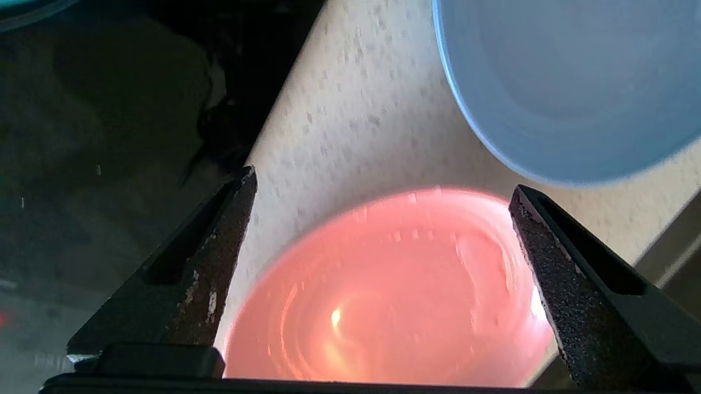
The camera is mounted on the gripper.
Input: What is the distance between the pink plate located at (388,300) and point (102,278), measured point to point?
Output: 15.3 cm.
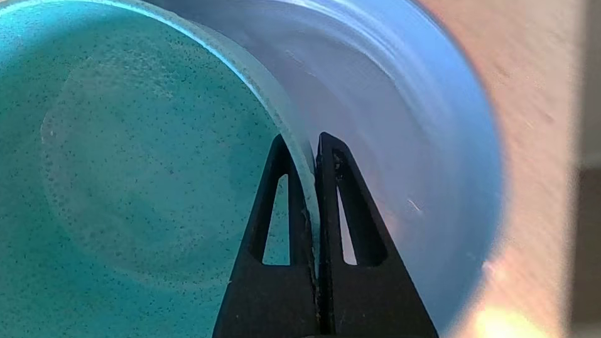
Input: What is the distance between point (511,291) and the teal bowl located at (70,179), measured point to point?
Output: 22.2 cm.
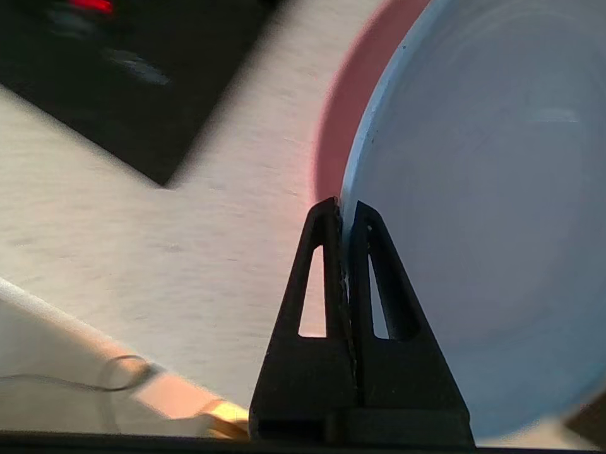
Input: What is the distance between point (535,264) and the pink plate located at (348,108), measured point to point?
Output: 11.4 cm.
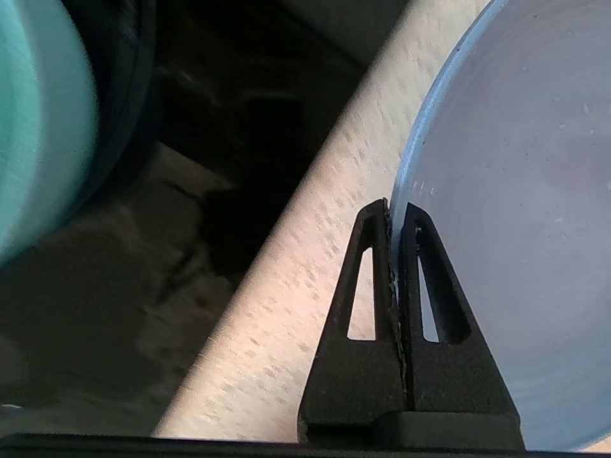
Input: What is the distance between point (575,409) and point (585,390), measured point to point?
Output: 1.1 cm.
